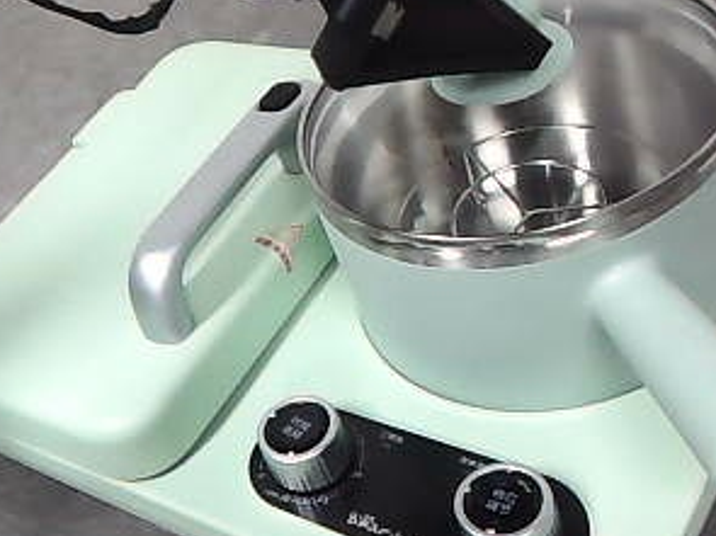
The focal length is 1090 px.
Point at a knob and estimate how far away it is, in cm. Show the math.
Pixel: (304, 437)
Endpoints: (284, 401), (327, 488)
Apparent size = sqrt((327 - 284)**2 + (488 - 401)**2) = 97 px
Physical size ~ 3.8 cm
Depth = focal length * physical size / apparent size = 1090 * 3.8 / 97 = 42.7 cm
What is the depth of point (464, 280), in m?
0.364
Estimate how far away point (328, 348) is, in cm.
46.6
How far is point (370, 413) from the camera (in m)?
0.436
